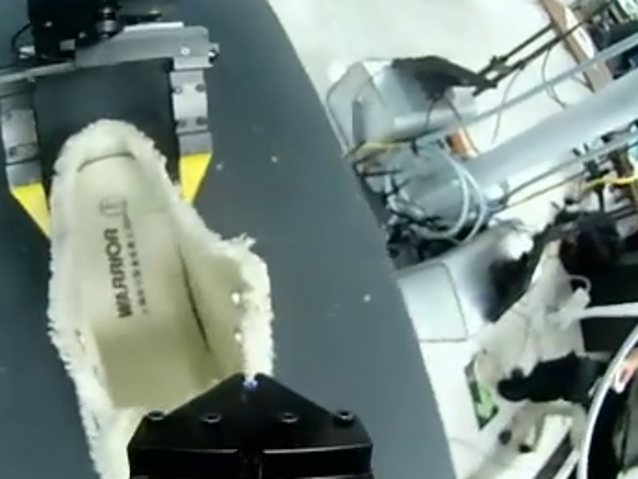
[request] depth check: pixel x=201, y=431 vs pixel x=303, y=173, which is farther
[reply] Pixel x=303, y=173.
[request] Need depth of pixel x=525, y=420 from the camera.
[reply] 57.3 inches.
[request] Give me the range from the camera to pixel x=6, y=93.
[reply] 5.8 inches.
